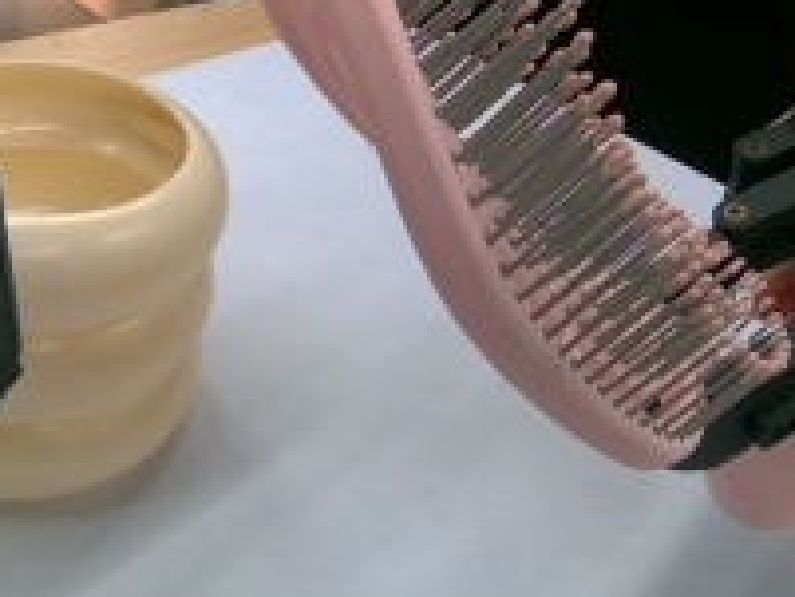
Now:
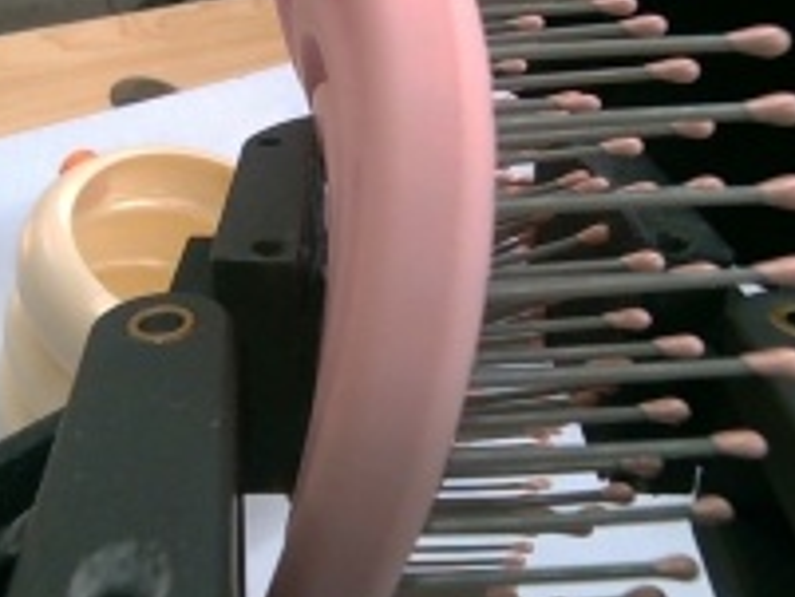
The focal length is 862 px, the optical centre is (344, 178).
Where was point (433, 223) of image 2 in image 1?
moved
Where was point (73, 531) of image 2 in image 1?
on the gripper
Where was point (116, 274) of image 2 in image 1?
out of view
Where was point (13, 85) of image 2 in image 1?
out of view
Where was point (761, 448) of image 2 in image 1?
on the gripper
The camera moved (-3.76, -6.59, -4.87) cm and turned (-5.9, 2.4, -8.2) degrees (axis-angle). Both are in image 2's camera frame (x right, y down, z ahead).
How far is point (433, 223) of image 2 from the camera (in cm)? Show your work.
Match in image 1: it moved, so can't triangulate
Depth by eye: about 5.8 cm
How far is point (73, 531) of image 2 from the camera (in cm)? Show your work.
Match in image 1: it moves with the camera, so can't triangulate
Depth by eye: about 5.3 cm
